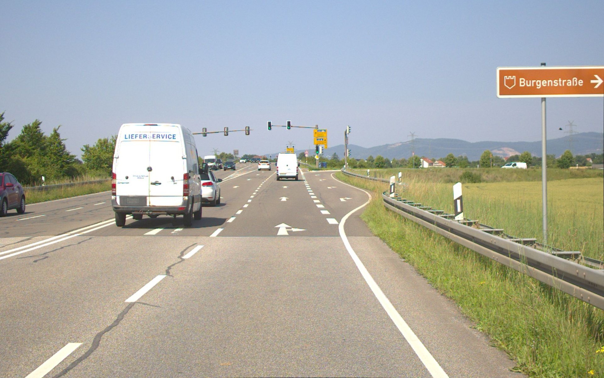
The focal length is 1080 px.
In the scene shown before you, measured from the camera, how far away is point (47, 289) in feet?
44.9

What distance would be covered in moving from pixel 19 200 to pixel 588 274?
99.8ft

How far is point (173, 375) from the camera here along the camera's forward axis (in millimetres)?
8126

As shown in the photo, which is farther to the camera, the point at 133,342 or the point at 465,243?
the point at 465,243

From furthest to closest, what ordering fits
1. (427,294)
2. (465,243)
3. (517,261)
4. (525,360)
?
(465,243) > (427,294) > (517,261) > (525,360)

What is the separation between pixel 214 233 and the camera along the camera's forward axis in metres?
25.1

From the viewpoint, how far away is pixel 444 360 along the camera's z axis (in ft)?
29.1

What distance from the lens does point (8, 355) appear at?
29.3 feet

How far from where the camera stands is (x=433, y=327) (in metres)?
10.7

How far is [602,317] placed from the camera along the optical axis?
8871mm

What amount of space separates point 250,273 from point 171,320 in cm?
500

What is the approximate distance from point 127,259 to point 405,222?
9.18 m

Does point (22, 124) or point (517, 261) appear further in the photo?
point (22, 124)

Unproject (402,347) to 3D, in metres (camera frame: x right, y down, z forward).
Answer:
(0.90, 1.42, 9.48)

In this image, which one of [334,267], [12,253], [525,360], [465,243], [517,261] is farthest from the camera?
[12,253]

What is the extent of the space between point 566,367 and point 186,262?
10.4 meters

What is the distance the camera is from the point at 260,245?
21.7 metres

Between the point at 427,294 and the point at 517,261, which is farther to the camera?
the point at 427,294

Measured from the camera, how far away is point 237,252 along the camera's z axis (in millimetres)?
19912

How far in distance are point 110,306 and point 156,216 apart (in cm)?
1509

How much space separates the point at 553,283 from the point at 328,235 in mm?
14826

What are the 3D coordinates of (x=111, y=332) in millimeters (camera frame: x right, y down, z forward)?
(-1796, 1394, 10273)

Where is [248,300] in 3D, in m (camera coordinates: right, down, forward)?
(-0.61, 1.36, 12.80)
